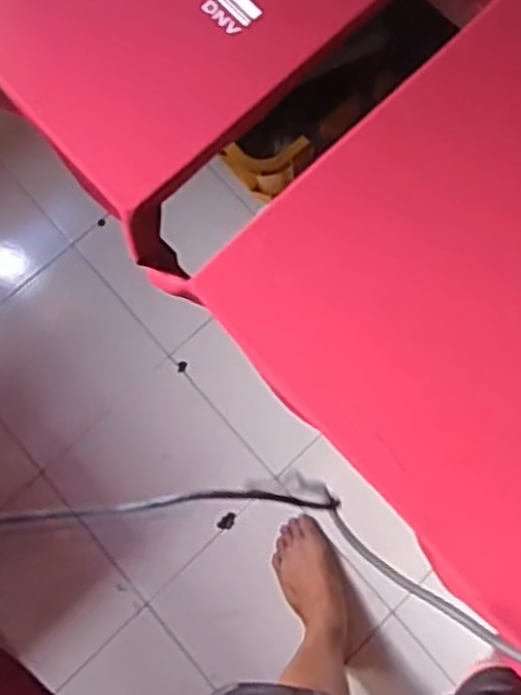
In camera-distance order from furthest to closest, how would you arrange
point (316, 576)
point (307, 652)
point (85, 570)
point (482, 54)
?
point (85, 570) > point (316, 576) > point (307, 652) > point (482, 54)

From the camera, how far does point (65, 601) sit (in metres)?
1.549

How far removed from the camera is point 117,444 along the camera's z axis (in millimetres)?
1556

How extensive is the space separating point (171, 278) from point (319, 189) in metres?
0.148

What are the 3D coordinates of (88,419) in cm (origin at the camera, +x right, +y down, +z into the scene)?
(-33.6, 13.2, 157.0)

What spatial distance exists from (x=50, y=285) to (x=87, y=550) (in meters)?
0.525

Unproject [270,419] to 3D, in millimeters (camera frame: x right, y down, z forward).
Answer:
(24, 129, 1463)

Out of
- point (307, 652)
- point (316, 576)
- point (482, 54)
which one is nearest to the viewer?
point (482, 54)

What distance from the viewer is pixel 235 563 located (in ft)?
4.768

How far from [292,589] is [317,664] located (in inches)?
8.05

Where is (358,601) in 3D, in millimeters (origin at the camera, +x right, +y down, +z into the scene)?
(181, 444, 1405)

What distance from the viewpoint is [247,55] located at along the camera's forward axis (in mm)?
636

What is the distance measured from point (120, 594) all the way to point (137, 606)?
1.71 inches

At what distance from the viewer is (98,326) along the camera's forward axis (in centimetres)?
157.4

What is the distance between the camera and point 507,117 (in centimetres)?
61.0

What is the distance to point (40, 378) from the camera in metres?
1.592

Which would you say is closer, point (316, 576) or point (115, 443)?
point (316, 576)

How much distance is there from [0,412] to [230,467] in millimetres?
477

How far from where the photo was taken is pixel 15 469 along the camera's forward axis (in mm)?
1553

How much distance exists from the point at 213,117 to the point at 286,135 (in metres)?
0.659

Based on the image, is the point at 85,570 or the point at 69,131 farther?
the point at 85,570

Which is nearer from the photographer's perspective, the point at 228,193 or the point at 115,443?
the point at 228,193

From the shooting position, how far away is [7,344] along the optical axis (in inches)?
62.77
